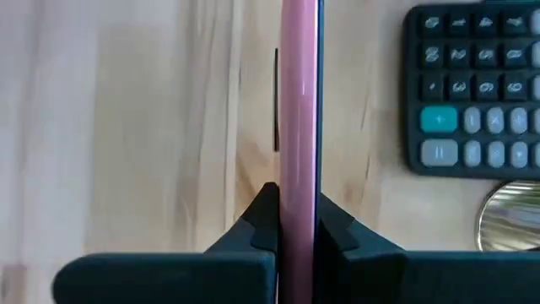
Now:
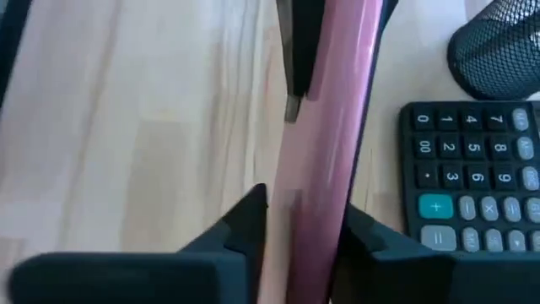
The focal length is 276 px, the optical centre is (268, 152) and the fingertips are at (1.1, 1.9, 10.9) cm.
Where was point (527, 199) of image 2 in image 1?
[535, 110]
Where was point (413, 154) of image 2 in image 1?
[418, 64]
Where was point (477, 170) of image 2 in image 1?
[487, 79]
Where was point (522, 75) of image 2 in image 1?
out of view
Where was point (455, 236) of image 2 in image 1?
[457, 149]
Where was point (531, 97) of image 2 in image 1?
out of view
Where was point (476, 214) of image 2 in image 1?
[480, 126]
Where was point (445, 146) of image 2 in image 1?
[454, 54]
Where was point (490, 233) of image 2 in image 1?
[493, 146]
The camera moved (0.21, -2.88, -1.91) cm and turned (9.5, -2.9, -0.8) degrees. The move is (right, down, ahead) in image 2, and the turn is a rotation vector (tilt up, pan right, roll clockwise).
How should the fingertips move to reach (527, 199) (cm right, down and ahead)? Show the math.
Match in image 1: (535, 110)
Lens distortion: small
With the camera's turn undone = (535, 110) rotated by (-9.5, 2.9, 0.8) degrees = (561, 159)
Disparity in y = 159 - 199 = -40 px
Pixels from centre = 159 - 152 = 7 px
Depth = (focal length × move down - pixels from centre × move ahead) / disparity = (276 × (-2.88) - 7 × (-1.91)) / (-40) = (-794.88 - (-13.37)) / (-40) = -781.51 / (-40) = 19.5 cm
Right of the camera ≈ 18.6 cm
Down from the camera ≈ 3.4 cm
From the fingertips = (right, down, depth) - fingertips = (18.6, 3.4, 19.5) - (1.1, 1.9, 10.9) = (17.5, 1.5, 8.6) cm
If I closed now, would that point be between the fingertips? no
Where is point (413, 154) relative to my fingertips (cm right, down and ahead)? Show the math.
Match in image 1: (418, 64)
Lens distortion: small
With the camera's turn undone = (418, 64) rotated by (-9.5, 2.9, 0.8) degrees = (431, 113)
Disparity in y = 113 - 154 = -41 px
Pixels from centre = 113 - 152 = -39 px
Depth = (focal length × move down - pixels from centre × move ahead) / disparity = (276 × (-2.88) - (-39) × (-1.91)) / (-41) = (-794.88 - 74.49) / (-41) = -869.37 / (-41) = 21.2 cm
Right of the camera ≈ 11.3 cm
Down from the camera ≈ 0.1 cm
From the fingertips = (right, down, depth) - fingertips = (11.3, 0.1, 21.2) - (1.1, 1.9, 10.9) = (10.2, -1.8, 10.3) cm
If I closed now, would that point be between the fingertips? no
